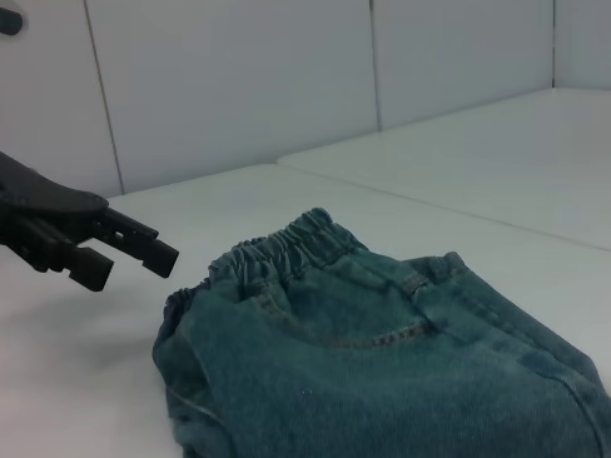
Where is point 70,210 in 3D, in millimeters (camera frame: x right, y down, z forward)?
(-149, -12, 494)

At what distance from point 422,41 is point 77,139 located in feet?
1.719

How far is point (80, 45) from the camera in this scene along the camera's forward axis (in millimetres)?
845

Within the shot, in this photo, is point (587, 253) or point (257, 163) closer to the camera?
point (587, 253)

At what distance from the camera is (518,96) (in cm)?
126.4

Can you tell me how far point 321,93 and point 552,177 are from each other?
1.171 feet

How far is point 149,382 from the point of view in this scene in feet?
1.569

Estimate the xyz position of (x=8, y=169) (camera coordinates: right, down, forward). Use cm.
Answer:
(-19.2, -3.9, 50.5)

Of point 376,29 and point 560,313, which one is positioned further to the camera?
point 376,29

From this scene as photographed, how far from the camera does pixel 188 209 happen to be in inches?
32.93

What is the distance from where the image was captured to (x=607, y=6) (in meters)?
1.181

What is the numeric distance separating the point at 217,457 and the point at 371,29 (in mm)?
807

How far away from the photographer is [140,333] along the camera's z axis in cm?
54.7

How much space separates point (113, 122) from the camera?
0.888m

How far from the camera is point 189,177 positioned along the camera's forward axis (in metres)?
0.960

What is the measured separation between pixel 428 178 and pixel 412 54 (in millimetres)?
321

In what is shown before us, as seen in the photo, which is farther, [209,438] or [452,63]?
[452,63]

